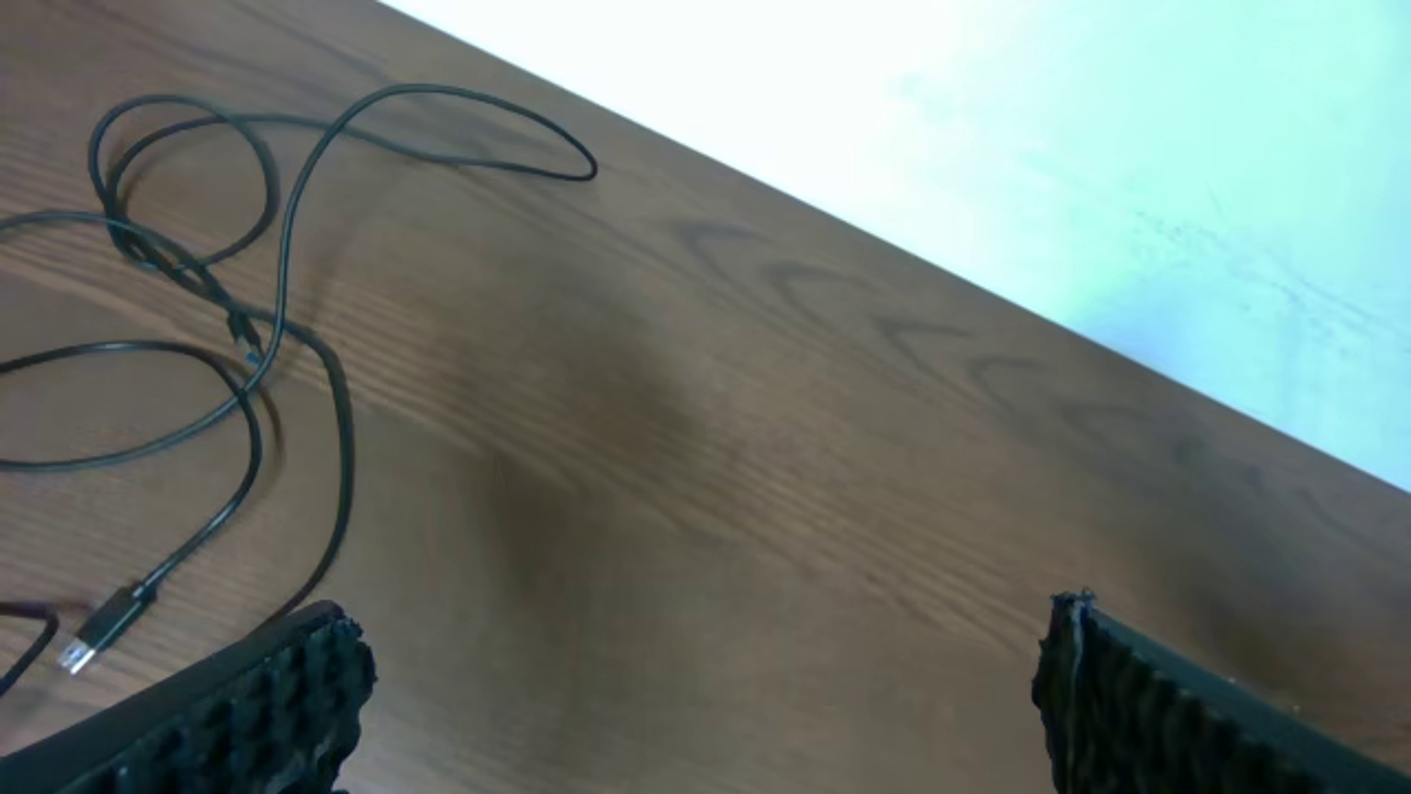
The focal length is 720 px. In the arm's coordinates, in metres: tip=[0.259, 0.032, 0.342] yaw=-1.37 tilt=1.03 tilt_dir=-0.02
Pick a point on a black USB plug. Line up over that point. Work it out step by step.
Black USB plug: at (128, 603)
Spot straight below the gripper: (480, 775)
Offset right in the picture ~ -0.183 m
Offset up in the picture ~ 0.071 m
Picture right, in the arm's axes = (cos(yaw), sin(yaw)) = (cos(-1.37), sin(-1.37)) = (0.199, -0.980)
Picture up, in the arm's axes = (-sin(yaw), cos(yaw)) = (0.980, 0.199)
Move = offset right * picture right + offset up * picture up = -0.183 * (0.199, -0.980) + 0.071 * (0.980, 0.199) = (0.033, 0.193) m
New position = tip + move = (0.259, 0.032) + (0.033, 0.193) = (0.292, 0.225) m
Distance to move = sqrt(0.033**2 + 0.193**2) = 0.196 m
Lined up before the move (within 0.02 m)? 0.196 >= 0.02, so no
